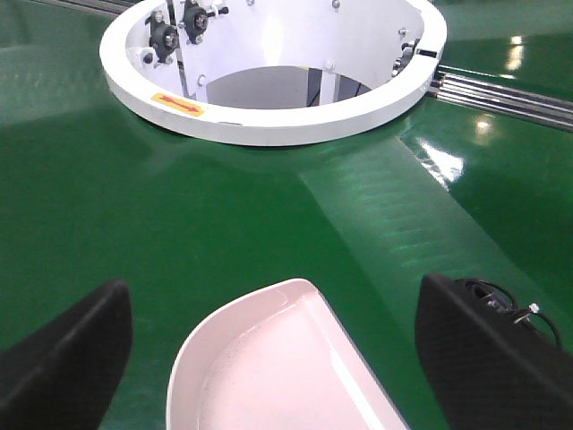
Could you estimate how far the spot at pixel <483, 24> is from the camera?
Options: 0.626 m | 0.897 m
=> 0.897 m
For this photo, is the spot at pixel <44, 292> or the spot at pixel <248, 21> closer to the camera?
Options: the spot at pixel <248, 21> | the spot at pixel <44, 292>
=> the spot at pixel <44, 292>
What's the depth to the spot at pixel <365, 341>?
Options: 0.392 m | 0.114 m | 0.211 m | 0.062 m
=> 0.392 m
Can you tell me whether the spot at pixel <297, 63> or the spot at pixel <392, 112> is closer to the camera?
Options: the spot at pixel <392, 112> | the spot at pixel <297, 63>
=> the spot at pixel <392, 112>
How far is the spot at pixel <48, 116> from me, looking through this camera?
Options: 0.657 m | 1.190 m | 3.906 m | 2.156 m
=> 0.657 m
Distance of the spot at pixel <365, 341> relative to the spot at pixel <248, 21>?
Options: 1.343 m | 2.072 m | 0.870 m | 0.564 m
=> 0.870 m
